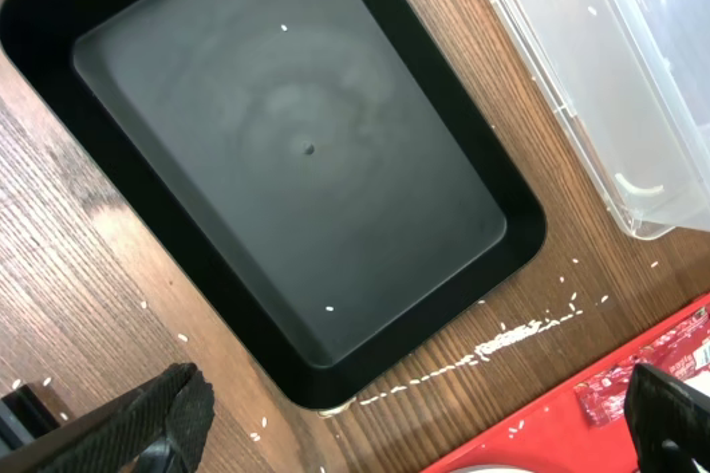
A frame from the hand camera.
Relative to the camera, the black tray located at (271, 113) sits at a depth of 27cm.
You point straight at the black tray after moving 9cm to the left and 2cm up.
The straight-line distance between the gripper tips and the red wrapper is 32cm.
